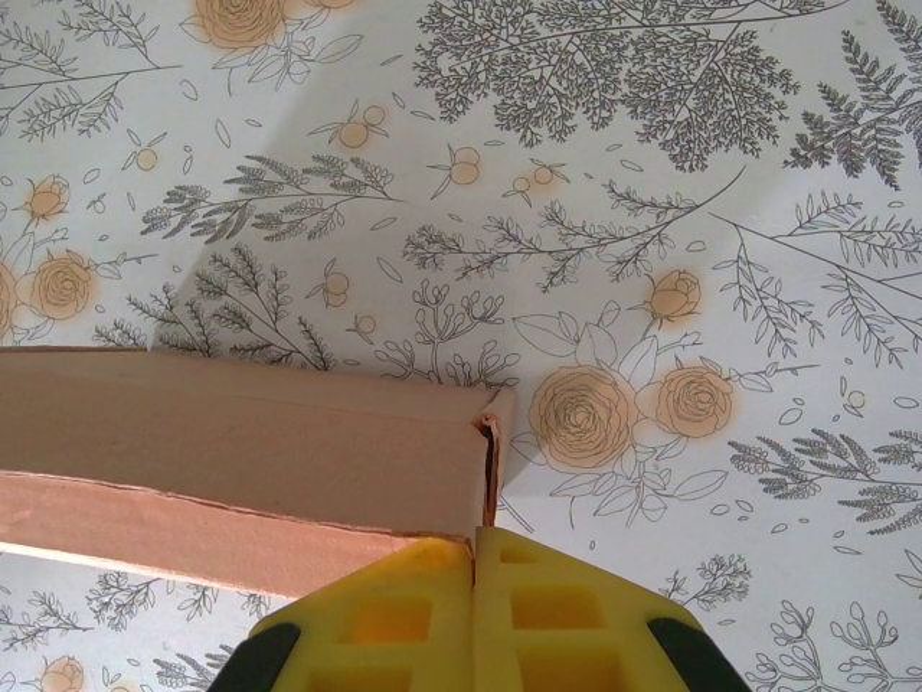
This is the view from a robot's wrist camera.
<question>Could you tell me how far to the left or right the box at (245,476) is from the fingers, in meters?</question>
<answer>left 0.048 m</answer>
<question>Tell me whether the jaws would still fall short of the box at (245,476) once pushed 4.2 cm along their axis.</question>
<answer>no</answer>
